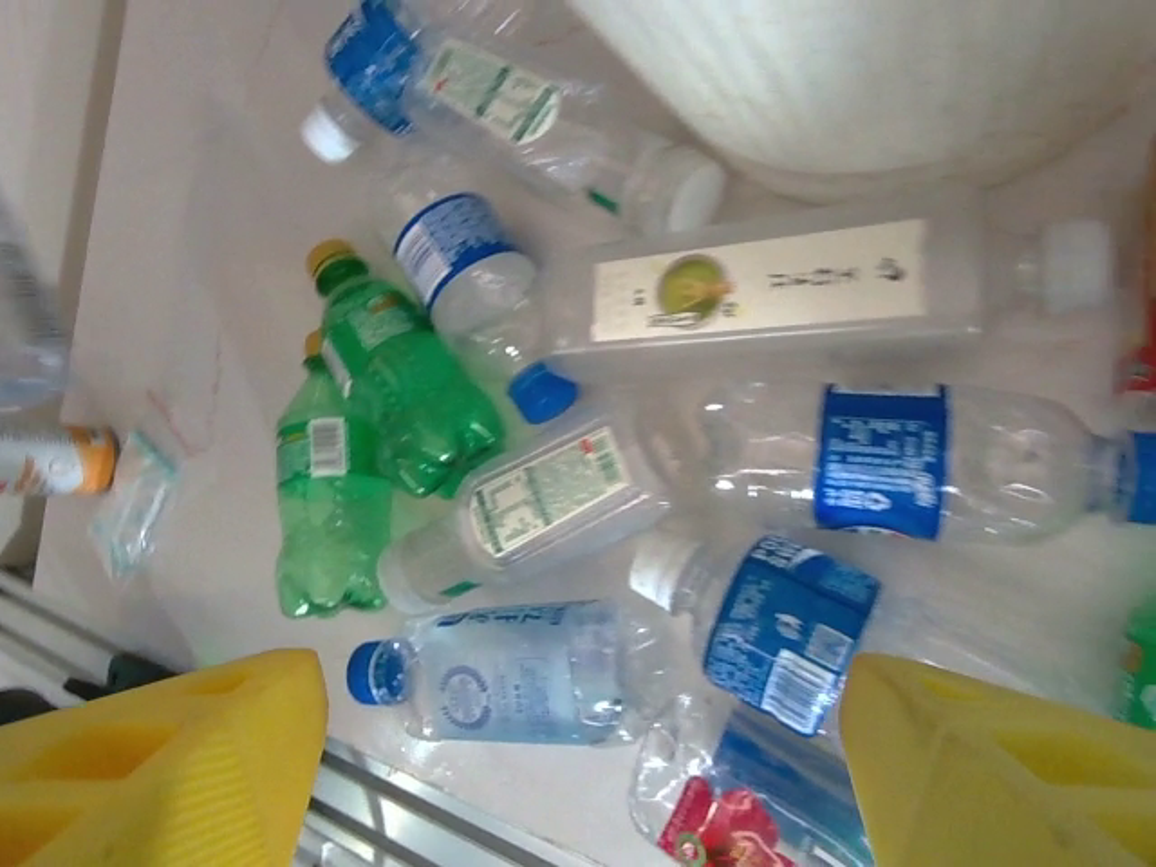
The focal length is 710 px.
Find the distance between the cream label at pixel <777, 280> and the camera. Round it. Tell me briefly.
Maybe 26 centimeters.
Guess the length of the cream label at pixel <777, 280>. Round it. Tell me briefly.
12 centimeters.
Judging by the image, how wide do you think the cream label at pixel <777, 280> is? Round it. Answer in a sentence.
I'd say 3 centimeters.
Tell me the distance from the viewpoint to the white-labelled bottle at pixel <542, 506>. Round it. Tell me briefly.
29 centimeters or so.
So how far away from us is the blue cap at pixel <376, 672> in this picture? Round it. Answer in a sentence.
The camera is 35 centimeters from the blue cap at pixel <376, 672>.
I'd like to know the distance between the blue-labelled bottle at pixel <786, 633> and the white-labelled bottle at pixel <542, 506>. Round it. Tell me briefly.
About 11 centimeters apart.
